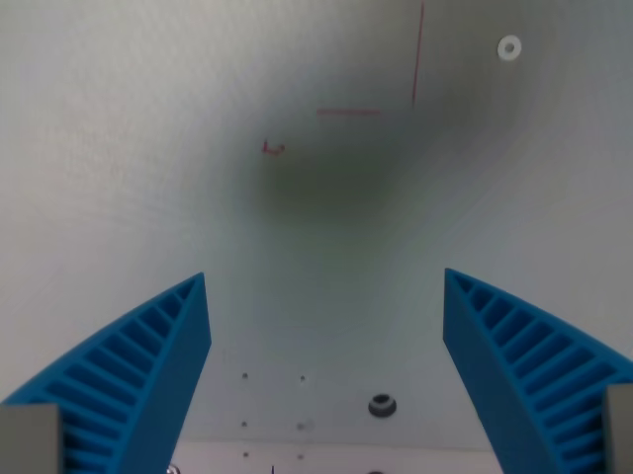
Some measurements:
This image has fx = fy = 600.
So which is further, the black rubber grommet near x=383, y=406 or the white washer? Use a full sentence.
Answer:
Between the black rubber grommet near x=383, y=406 and the white washer, the more distant from the lens is the black rubber grommet.
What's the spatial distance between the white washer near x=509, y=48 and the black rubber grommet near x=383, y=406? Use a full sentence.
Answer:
The segment joining the white washer near x=509, y=48 and the black rubber grommet near x=383, y=406 has a length of 8.7 inches.
